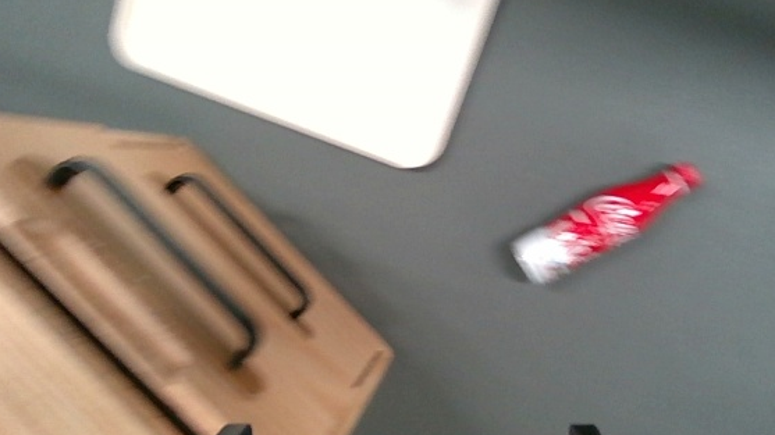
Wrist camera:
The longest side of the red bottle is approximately 8.0 in.
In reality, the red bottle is 2.1 in wide.
